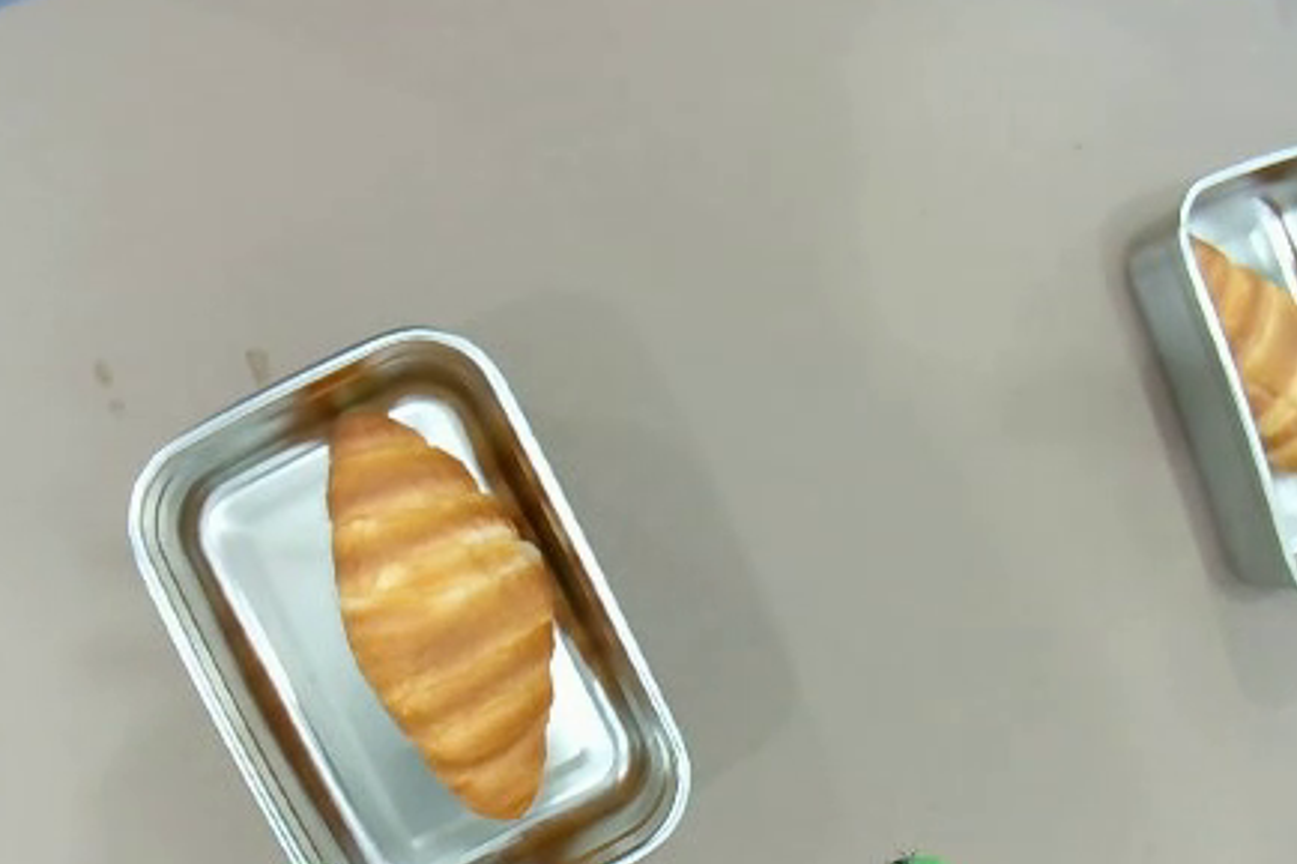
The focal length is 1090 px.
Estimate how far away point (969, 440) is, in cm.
40.5
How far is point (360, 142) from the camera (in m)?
0.370
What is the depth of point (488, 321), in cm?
37.9
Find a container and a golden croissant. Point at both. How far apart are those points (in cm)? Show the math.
Container: pixel (231, 503), depth ~ 37.0 cm
Golden croissant: pixel (443, 587), depth ~ 33.8 cm
Difference in the image plane ~ 8.6 cm
Depth difference = 37.0 - 33.8 = 3.2 cm
Distance = sqrt(difference in the image plane**2 + depth difference**2) = sqrt(8.6**2 + 3.2**2) = 9.2 cm
